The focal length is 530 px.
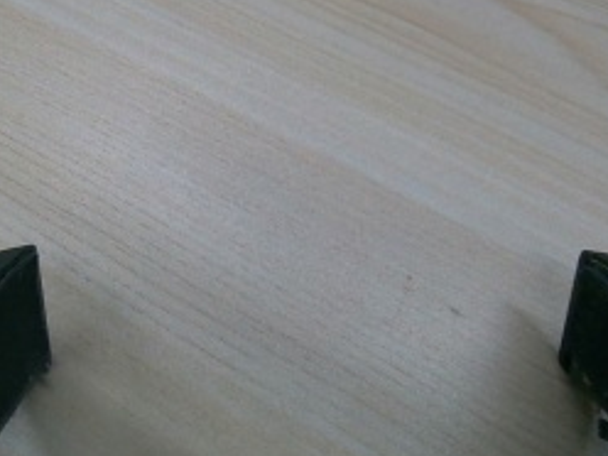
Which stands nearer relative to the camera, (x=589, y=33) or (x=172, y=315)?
(x=172, y=315)

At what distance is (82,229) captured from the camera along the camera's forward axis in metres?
0.130

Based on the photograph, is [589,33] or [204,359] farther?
[589,33]

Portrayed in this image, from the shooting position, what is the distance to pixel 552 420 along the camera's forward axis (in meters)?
0.120

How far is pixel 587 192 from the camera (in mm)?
143

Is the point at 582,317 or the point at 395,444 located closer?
the point at 582,317

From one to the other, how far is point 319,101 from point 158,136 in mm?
45

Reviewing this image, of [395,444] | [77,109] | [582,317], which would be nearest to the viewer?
[582,317]

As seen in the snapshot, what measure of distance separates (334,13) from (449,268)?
0.268 feet

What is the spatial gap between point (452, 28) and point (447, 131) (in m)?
0.035

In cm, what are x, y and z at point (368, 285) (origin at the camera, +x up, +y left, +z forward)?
(-1.4, -1.5, 13.0)

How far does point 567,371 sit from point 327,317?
52mm

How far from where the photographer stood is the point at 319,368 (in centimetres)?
12.1

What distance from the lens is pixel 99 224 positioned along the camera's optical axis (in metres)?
0.131

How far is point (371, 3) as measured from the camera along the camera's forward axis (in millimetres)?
161

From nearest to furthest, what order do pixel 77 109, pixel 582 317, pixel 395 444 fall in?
1. pixel 582 317
2. pixel 395 444
3. pixel 77 109

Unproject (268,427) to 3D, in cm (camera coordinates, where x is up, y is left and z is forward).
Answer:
(-4.3, 0.8, 11.5)

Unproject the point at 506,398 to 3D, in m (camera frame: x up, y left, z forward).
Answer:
(-0.038, -0.044, 0.121)

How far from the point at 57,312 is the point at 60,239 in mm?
20

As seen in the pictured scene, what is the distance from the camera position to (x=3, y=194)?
0.132m

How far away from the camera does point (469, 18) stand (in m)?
0.161

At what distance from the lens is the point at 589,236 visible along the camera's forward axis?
5.40 inches

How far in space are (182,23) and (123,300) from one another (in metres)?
0.084
